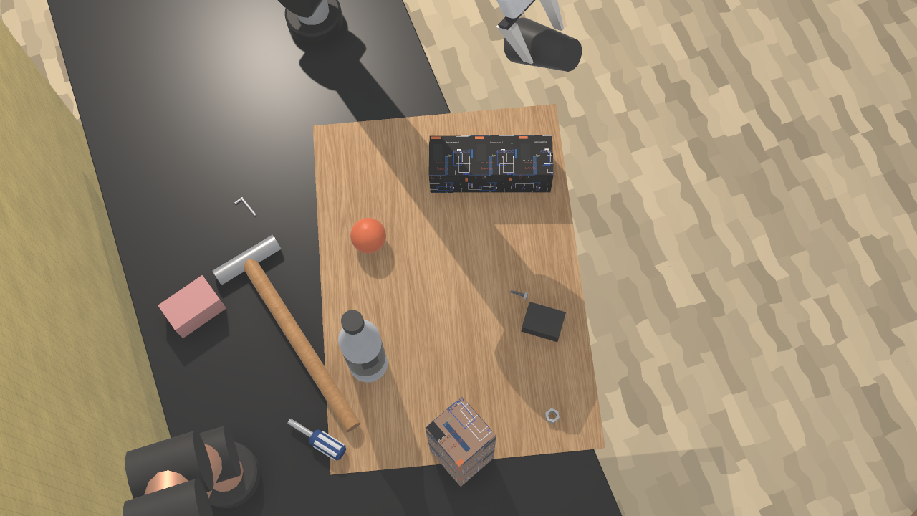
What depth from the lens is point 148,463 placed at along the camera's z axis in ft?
3.752

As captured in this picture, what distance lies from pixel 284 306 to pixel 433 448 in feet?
1.109

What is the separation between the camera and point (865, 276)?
237.4 cm

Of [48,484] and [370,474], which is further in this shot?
[370,474]

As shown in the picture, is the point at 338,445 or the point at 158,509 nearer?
the point at 158,509

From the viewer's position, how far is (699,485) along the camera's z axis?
87.22 inches

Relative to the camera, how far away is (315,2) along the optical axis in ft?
5.539

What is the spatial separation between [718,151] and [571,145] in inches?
13.93

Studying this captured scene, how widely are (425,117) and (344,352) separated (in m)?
0.482

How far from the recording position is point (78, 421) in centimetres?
160.0

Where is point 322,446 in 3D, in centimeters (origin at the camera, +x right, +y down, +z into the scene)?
(-20.3, 27.9, 153.1)

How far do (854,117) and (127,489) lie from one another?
1862 millimetres

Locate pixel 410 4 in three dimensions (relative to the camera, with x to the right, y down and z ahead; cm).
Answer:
(-12.2, -64.9, 264.3)

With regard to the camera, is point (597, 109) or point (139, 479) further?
point (597, 109)

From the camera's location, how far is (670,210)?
2437 mm

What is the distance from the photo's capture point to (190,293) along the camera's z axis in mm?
1595

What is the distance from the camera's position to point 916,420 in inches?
88.90
